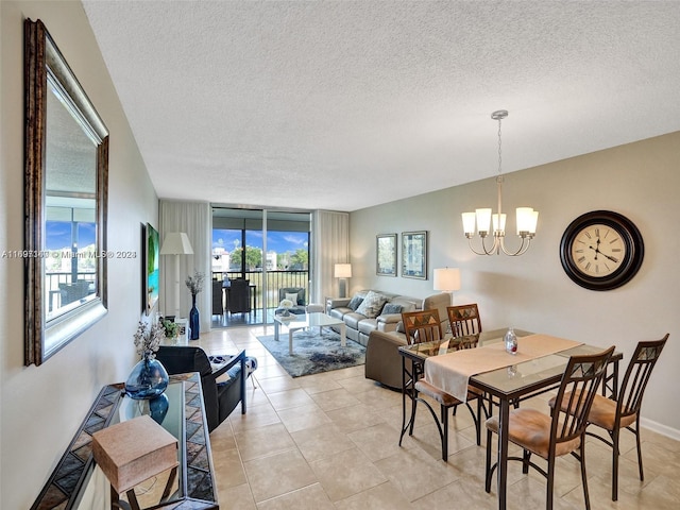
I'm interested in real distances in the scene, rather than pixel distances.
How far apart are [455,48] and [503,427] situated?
80.5 inches

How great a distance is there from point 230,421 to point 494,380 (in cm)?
236

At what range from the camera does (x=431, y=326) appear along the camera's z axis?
118 inches

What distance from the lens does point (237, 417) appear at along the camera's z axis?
3.08 m

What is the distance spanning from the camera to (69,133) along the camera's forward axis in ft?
3.61

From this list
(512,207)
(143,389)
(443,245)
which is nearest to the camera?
(143,389)

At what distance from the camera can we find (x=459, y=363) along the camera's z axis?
7.30ft

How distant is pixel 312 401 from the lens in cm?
339

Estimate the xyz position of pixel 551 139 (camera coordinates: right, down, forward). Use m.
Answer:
(1.85, -1.00, 2.80)

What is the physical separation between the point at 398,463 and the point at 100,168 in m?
2.65

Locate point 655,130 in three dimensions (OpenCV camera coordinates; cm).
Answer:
(255, -101, 260)

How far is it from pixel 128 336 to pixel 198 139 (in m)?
1.70

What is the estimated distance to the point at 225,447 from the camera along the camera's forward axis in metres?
2.58

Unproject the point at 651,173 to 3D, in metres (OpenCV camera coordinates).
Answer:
(2.68, -0.70, 2.77)

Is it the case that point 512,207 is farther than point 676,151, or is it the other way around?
point 512,207

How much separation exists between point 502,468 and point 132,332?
2750 millimetres

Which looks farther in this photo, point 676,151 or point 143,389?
point 676,151

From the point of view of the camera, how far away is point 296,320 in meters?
5.49

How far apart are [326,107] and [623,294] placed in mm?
3089

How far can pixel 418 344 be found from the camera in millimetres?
2770

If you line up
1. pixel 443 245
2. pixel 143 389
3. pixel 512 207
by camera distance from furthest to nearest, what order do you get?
pixel 443 245 > pixel 512 207 > pixel 143 389

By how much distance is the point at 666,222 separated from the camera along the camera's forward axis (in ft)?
8.81

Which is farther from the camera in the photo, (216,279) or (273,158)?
(216,279)
